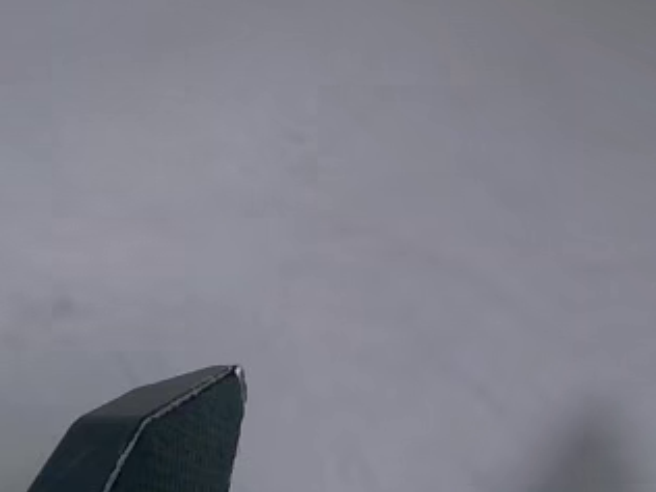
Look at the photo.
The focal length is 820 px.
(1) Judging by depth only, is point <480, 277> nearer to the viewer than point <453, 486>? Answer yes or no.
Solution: no
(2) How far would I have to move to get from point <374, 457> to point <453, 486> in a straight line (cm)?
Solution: about 1.3 centimeters
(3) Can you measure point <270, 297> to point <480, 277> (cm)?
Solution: about 3.8 centimeters
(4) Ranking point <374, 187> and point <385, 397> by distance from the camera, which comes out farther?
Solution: point <374, 187>
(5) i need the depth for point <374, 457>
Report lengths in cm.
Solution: about 12.2 centimeters
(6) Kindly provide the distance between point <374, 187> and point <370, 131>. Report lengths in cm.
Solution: about 1.7 centimeters
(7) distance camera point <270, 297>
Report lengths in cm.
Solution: about 14.7 centimeters
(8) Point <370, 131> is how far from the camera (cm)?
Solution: about 17.5 centimeters
